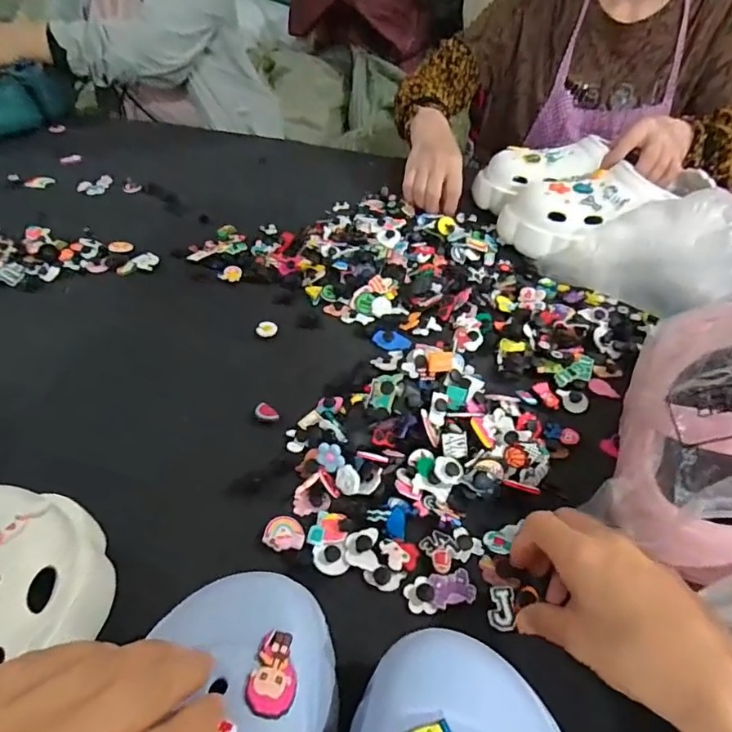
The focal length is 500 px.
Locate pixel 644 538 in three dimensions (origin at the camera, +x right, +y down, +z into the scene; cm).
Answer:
(18.0, 11.2, 32.5)

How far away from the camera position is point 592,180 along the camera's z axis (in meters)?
0.61

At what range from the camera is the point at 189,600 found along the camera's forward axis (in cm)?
26.2

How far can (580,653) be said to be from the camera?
0.859 ft

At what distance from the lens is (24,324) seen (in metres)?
0.52

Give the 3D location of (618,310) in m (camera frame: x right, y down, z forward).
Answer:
(0.279, -0.062, 0.555)

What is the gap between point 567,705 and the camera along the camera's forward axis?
29.8 cm

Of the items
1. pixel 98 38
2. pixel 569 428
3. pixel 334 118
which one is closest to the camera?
pixel 569 428

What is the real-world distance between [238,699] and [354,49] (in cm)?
223.9

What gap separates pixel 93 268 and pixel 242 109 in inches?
27.07

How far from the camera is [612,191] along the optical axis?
58.5 centimetres

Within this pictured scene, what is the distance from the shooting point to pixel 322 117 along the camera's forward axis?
2.07 meters

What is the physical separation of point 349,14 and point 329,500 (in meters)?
2.13

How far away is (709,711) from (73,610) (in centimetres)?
31.7

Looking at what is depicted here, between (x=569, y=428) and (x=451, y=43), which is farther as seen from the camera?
(x=451, y=43)

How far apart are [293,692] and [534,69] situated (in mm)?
948

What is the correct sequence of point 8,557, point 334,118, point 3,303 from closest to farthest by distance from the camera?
point 8,557
point 3,303
point 334,118

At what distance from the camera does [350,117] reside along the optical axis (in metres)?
2.06

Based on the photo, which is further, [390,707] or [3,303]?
[3,303]

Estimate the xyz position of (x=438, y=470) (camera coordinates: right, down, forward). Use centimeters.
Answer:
(5.5, 7.9, 38.0)

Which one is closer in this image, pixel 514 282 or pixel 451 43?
pixel 514 282

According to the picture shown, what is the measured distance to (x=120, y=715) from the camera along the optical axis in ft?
0.56

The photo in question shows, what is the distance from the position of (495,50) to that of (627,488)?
2.603 feet
